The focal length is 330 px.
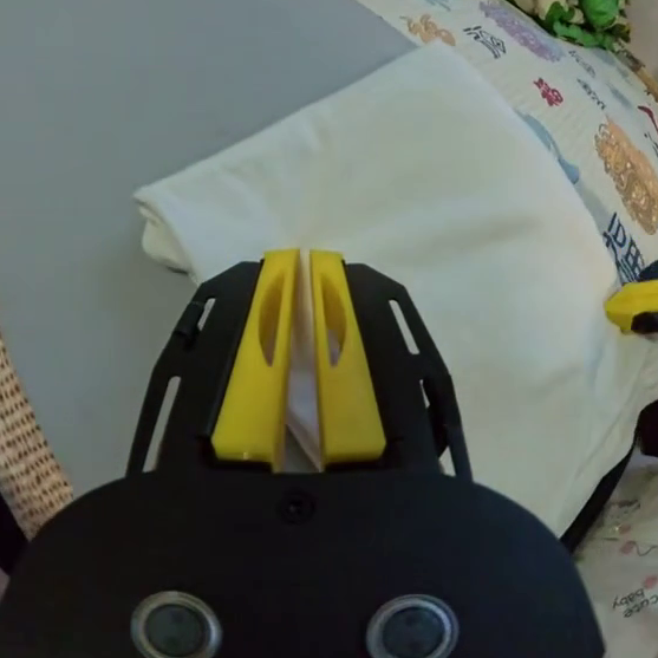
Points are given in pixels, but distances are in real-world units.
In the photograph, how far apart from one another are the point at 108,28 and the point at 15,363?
411 mm

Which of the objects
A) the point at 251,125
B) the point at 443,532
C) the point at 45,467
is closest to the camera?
the point at 443,532

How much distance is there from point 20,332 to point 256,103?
0.296 m

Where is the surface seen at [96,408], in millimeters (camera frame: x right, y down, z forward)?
(-160, 65, 199)

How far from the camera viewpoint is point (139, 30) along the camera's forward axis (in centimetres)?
24.6

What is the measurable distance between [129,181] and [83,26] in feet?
1.010

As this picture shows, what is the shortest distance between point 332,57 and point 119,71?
0.249m

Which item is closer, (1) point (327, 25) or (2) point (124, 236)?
(2) point (124, 236)

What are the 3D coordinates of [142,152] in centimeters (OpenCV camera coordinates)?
(-16.4, -14.6, 23.0)

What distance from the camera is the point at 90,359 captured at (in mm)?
203

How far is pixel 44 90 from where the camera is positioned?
0.697ft

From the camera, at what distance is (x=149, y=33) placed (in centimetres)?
24.8

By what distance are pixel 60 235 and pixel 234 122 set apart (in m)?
0.186

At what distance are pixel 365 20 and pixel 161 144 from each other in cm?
35.1

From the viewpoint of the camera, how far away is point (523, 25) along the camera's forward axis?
1.530 ft

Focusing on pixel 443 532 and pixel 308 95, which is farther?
pixel 308 95

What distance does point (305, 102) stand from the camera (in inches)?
10.69

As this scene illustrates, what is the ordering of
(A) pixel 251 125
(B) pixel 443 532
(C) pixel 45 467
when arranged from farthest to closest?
(A) pixel 251 125, (C) pixel 45 467, (B) pixel 443 532

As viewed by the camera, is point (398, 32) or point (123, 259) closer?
point (123, 259)

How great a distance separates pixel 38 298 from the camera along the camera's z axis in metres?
0.198

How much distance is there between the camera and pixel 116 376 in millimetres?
206

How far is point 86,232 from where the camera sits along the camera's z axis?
0.698 feet

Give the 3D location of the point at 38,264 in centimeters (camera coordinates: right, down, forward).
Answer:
(-23.5, -3.8, 20.1)
